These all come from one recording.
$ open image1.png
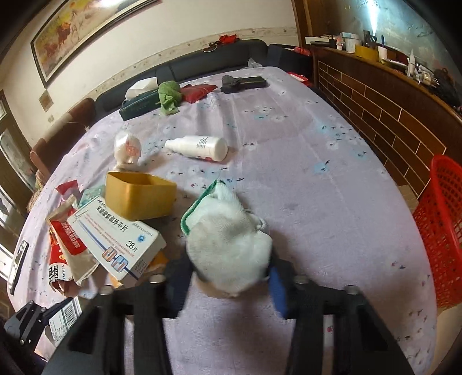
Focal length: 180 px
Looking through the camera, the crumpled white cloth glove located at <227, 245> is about 3.7 in away.
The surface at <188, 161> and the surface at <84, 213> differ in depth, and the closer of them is the surface at <84, 213>.
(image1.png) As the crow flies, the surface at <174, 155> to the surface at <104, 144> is 12.4 in.
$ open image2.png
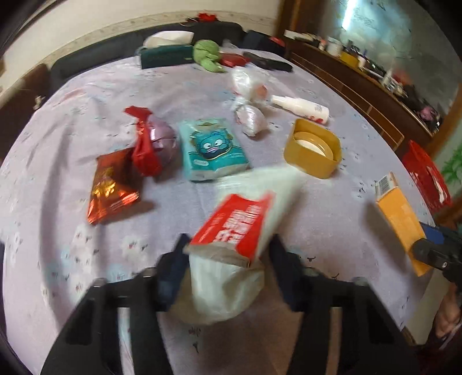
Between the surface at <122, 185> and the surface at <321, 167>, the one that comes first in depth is the surface at <122, 185>.
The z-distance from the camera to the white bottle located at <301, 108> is 9.7 in.
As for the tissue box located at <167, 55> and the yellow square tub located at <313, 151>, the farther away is the tissue box.
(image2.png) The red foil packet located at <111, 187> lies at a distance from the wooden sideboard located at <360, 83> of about 37.9 in.
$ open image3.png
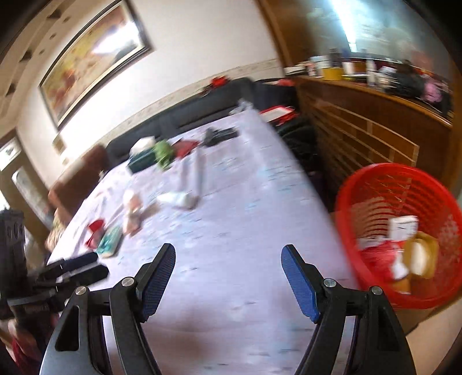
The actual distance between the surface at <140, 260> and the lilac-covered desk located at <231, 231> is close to 6.7 in.
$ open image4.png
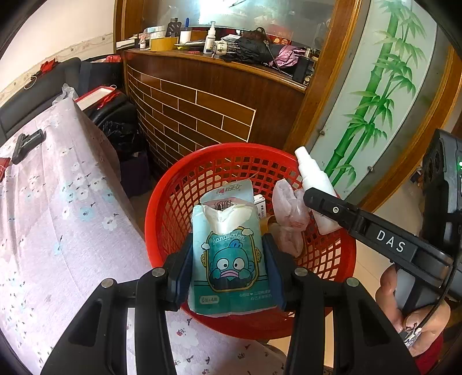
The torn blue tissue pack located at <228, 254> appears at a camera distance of 3.7 in.
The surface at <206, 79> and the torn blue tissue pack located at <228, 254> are 19.9 in apart.
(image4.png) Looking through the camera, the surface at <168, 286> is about 2.6 in away.
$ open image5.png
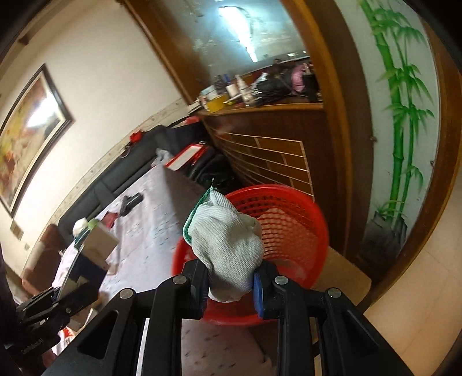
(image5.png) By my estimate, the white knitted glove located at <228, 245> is 3.8 in from the camera.
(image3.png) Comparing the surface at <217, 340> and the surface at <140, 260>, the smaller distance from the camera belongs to the surface at <217, 340>.
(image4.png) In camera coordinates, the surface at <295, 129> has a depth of 15.6 in.
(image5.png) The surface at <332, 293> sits 2.6 in from the camera.
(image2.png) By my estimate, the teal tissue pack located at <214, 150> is 6.3 in from the camera.
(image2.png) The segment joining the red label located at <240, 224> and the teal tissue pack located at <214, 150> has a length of 3.4 in.
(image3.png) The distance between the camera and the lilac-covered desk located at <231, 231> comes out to 10.1 in.
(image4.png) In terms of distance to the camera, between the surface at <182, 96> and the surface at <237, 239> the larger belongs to the surface at <182, 96>.
